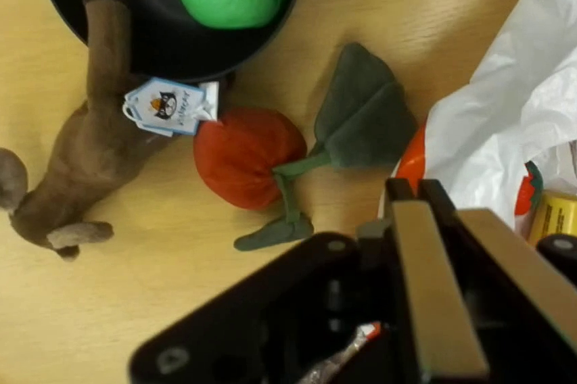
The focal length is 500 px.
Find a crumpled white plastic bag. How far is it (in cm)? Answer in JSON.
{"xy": [499, 121], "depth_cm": 27.7}
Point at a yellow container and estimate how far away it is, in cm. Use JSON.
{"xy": [563, 214], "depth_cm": 37.9}
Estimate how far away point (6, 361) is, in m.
0.477
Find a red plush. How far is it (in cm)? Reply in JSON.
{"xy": [248, 158], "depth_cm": 34.7}
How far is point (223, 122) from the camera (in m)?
0.346
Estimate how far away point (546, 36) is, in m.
0.293
